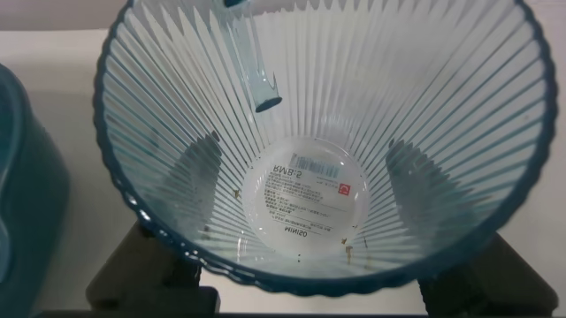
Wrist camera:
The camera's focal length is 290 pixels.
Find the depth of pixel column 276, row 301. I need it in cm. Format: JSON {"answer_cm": 18.1}
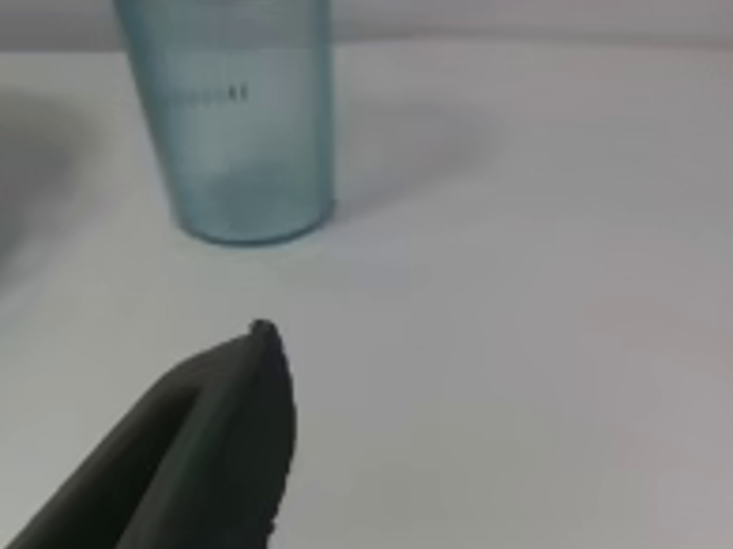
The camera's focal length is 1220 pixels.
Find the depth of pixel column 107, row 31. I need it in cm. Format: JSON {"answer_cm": 74.2}
